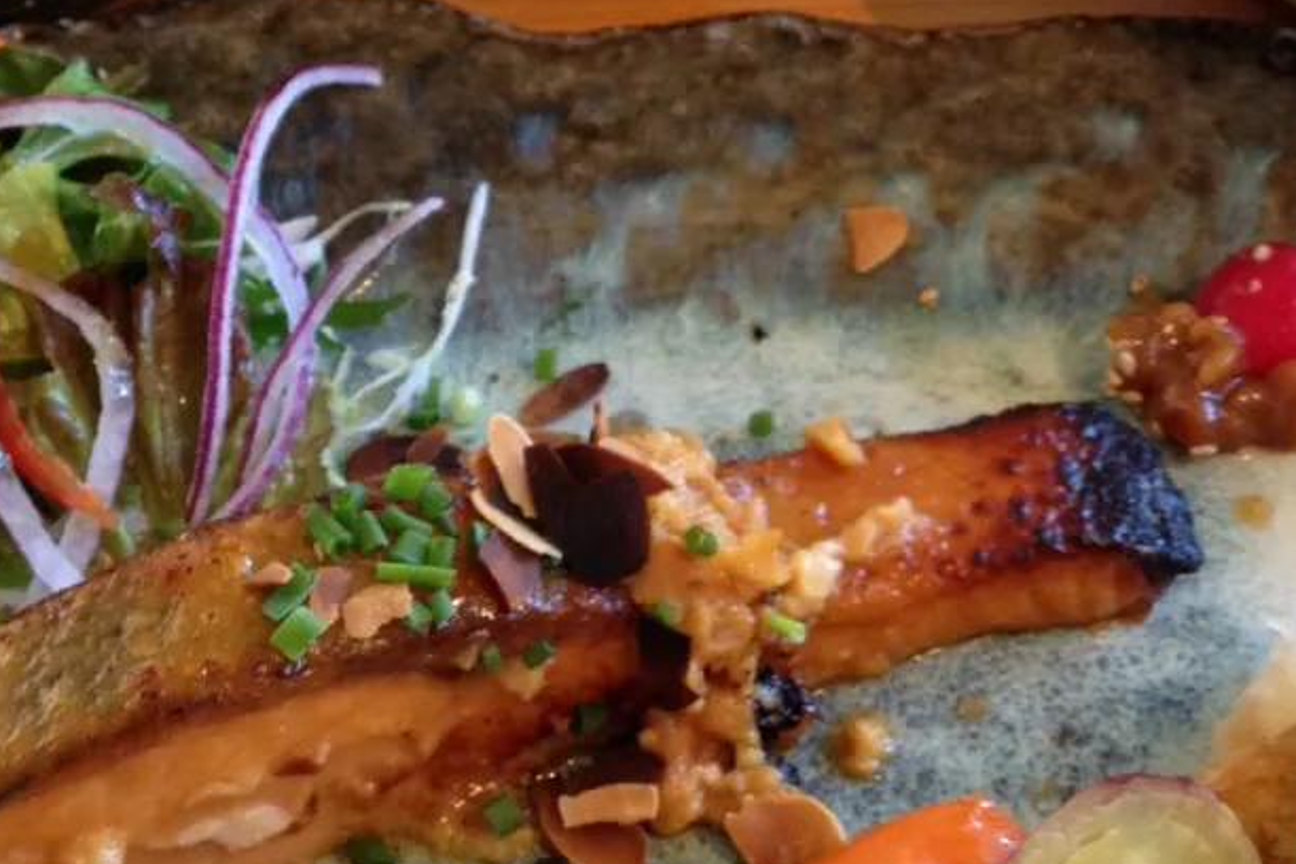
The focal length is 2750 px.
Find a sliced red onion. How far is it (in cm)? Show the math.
Pixel: (231, 267)
Edge pixels: (189, 522), (303, 68)
Apparent size = sqrt((303 - 189)^2 + (522 - 68)^2) = 468 px
Physical size: about 6.0 cm
Depth = focal length * physical size / apparent size = 2750 * 6.0 / 468 = 35.3 cm
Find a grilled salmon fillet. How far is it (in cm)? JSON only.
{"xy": [399, 714], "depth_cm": 32.0}
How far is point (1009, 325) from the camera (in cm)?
37.5
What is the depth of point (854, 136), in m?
0.38
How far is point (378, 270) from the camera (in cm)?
37.7
